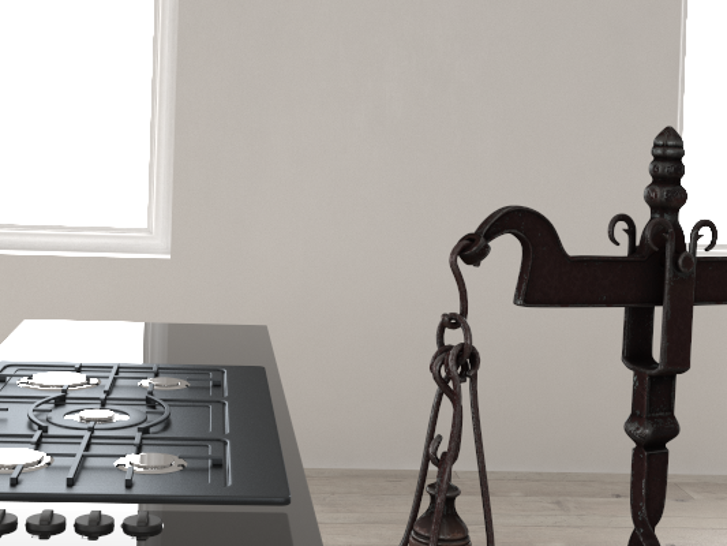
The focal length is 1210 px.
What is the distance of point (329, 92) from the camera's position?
4.81m

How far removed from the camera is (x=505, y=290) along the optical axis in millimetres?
4994

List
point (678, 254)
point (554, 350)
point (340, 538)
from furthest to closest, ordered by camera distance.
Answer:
point (554, 350), point (340, 538), point (678, 254)

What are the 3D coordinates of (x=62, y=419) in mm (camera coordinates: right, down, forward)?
(-476, 231, 1913)

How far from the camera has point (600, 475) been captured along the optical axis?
5063 mm

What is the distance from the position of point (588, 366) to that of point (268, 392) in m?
3.11

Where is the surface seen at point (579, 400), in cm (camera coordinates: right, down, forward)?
(88, 51, 509)

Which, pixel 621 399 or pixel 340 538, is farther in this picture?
pixel 621 399

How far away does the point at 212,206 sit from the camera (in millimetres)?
4807

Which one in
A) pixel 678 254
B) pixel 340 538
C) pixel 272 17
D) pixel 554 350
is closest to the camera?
pixel 678 254

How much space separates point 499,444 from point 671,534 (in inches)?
34.8

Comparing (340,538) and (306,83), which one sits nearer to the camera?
(340,538)

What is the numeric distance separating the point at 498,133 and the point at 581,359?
3.24 ft

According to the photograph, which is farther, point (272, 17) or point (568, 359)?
point (568, 359)

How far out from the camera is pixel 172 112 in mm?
4924

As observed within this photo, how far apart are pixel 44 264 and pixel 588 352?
7.34ft

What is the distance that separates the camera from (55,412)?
6.41 ft

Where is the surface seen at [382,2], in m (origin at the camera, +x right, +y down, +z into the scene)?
(0.08, -1.09, 4.79)

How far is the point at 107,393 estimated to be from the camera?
2.09 metres

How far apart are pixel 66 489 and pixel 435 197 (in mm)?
3478

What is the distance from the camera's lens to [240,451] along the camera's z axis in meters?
1.77

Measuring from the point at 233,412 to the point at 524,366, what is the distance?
3.17m

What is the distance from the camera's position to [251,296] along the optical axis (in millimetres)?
4873
